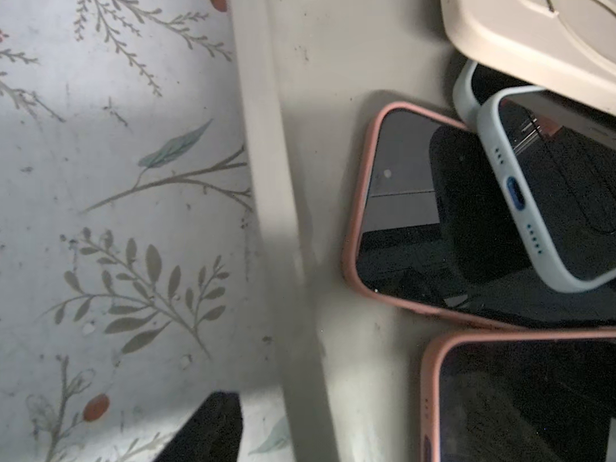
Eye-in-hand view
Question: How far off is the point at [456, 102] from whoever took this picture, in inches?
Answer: The camera is 5.8 inches from the point at [456, 102].

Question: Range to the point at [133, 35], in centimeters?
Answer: 14.1 centimeters or so.

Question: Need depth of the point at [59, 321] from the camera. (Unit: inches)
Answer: 5.2 inches.

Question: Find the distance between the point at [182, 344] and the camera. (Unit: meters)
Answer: That's 0.138 meters.

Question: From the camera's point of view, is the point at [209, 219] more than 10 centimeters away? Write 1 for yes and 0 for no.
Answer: 1

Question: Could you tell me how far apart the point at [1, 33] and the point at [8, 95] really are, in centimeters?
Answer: My estimate is 2.0 centimeters.

